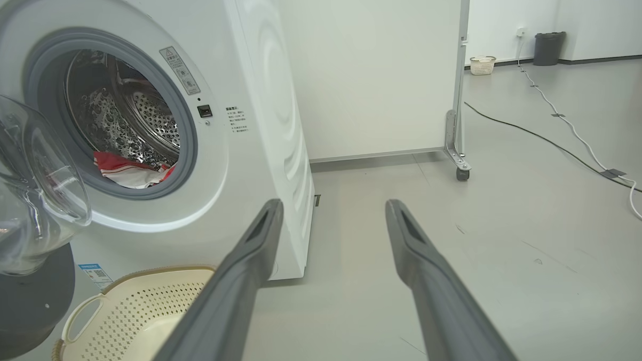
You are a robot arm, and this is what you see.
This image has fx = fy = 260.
> From the camera, how far is the small basket seen at (483, 65)? No need to be exact.
224 centimetres
> does the camera sit more than 90 centimetres from the dark bin seen at (547, 48)
yes
> Which has the lower depth value, point (403, 177) or point (481, 87)?
point (403, 177)
> At what distance from the camera does point (84, 286) appear? No need to be exact.
73 centimetres
